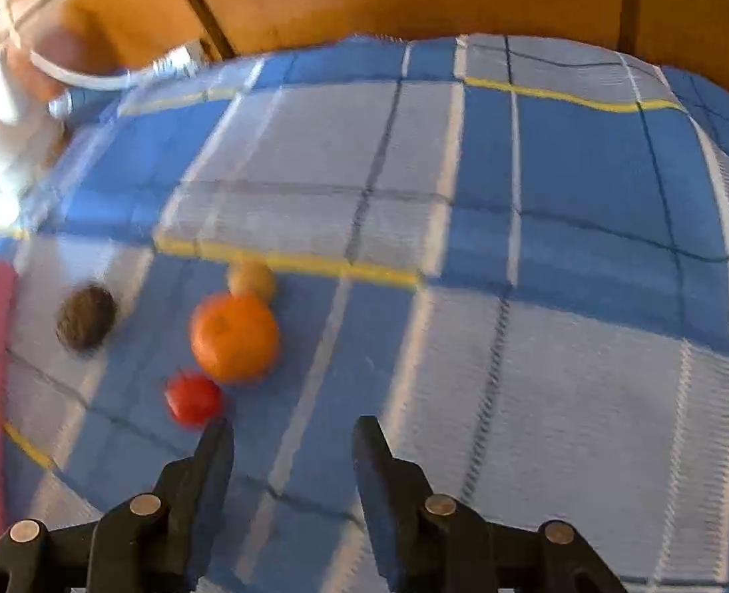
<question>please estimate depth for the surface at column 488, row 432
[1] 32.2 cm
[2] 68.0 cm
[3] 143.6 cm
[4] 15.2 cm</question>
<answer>4</answer>
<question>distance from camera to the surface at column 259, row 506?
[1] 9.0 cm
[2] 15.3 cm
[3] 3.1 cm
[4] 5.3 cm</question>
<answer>2</answer>
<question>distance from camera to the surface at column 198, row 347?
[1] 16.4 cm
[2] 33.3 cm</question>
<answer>1</answer>
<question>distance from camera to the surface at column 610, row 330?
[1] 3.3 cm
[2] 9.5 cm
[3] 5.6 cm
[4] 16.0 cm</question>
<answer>4</answer>
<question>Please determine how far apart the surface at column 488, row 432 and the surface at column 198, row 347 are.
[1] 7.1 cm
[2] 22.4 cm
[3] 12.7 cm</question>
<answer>3</answer>
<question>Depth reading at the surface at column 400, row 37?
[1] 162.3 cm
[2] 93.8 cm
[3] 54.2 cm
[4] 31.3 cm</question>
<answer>4</answer>
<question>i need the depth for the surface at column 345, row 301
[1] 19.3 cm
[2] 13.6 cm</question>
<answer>1</answer>
